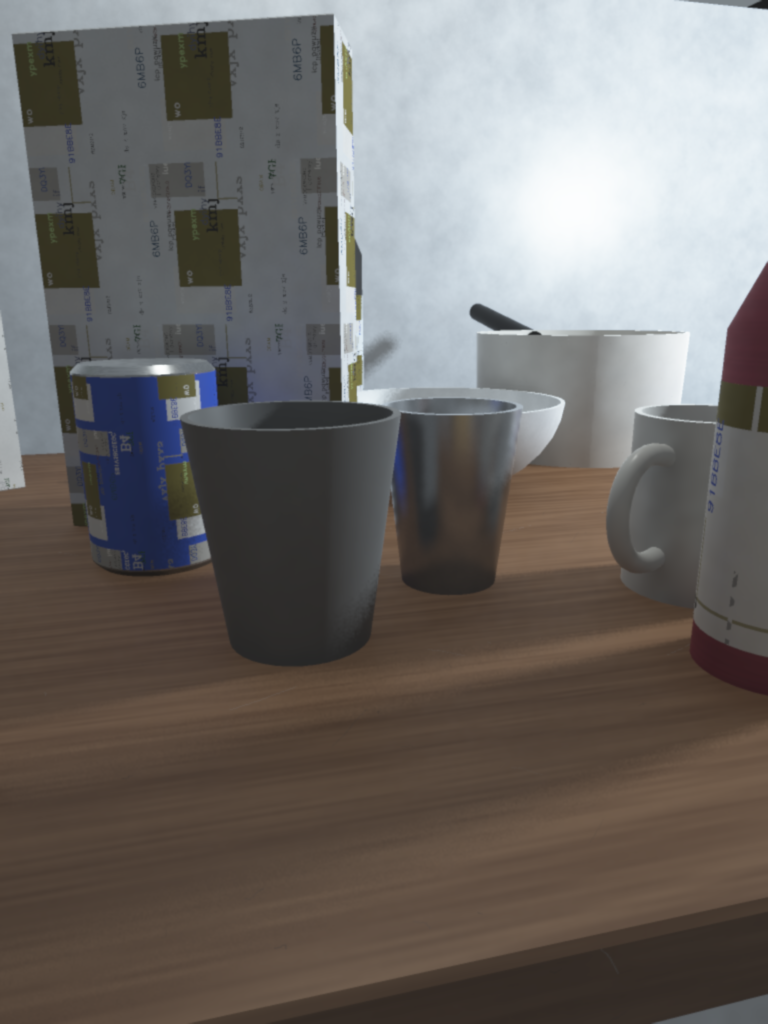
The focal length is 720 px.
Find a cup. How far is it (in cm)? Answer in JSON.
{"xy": [294, 521], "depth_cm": 26.0}
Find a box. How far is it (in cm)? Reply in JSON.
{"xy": [195, 203], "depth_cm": 41.0}
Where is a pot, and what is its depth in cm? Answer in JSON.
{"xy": [583, 381], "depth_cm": 62.2}
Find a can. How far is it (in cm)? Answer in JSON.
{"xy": [141, 462], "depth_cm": 36.4}
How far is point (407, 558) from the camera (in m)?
0.36
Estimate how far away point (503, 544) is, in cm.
43.3
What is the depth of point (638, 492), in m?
0.35
